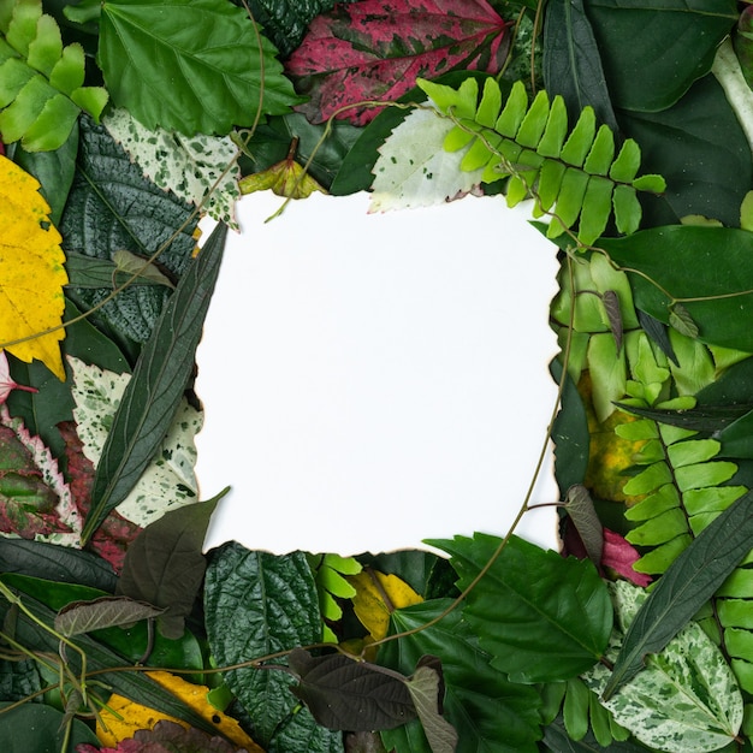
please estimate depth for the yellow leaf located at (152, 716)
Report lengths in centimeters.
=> about 46.9 centimeters
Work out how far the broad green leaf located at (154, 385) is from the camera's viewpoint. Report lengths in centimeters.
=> about 45.3 centimeters
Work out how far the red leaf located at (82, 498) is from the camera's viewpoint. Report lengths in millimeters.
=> about 473 millimeters
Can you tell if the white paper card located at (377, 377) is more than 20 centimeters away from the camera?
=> yes
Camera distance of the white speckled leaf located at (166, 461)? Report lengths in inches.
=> about 18.1 inches
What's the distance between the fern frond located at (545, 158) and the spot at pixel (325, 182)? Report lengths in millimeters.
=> about 82 millimeters
